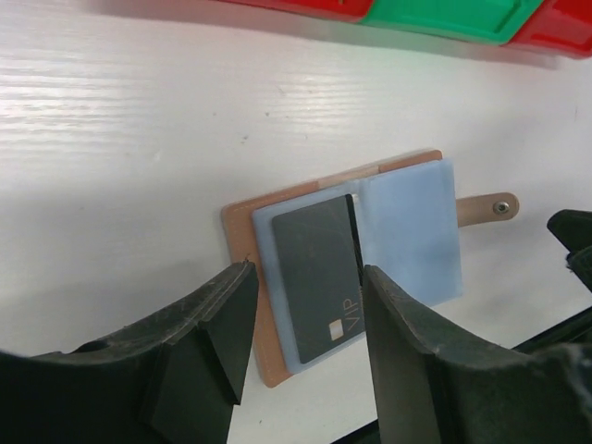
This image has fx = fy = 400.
(1) How far is the black card located at (314, 231) beyond where the jaws currently end, along the gripper axis? In cm, please. Number only.
Solution: 5.4
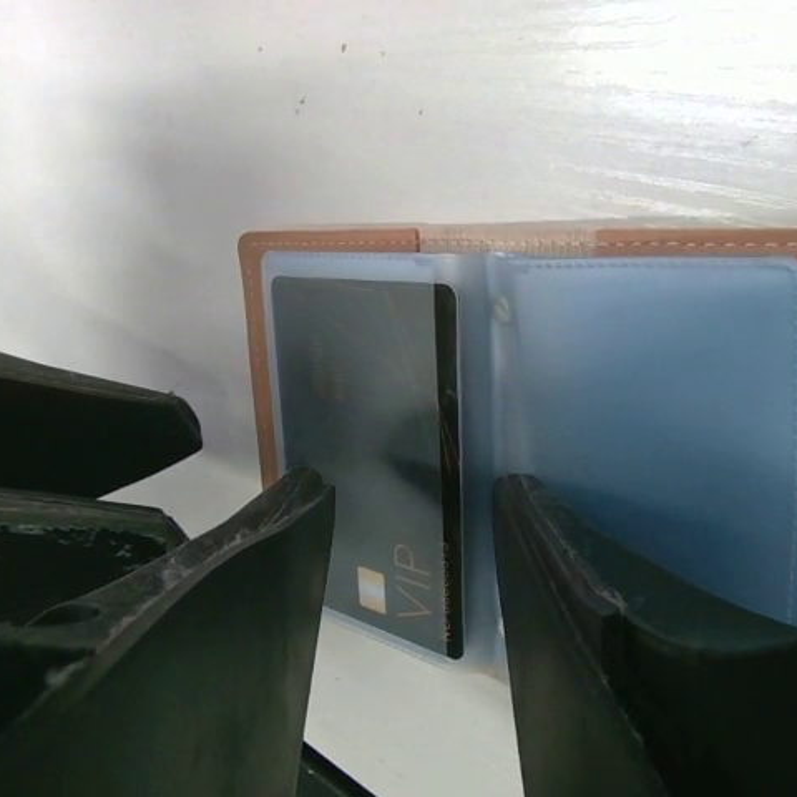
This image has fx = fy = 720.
(2) How far is the dark credit card located at (367, 332) beyond where the jaws currently end, along the gripper axis? In cm, please. Number only.
Solution: 3.2
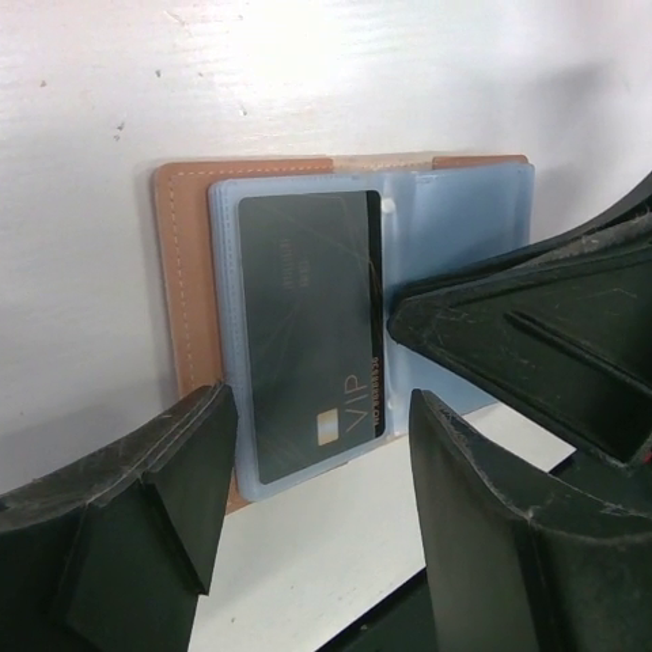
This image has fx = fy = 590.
(3) How far is the dark grey credit card located at (307, 234) beyond where the jaws currently end, along the gripper axis? In cm, please. Number only.
Solution: 5.2
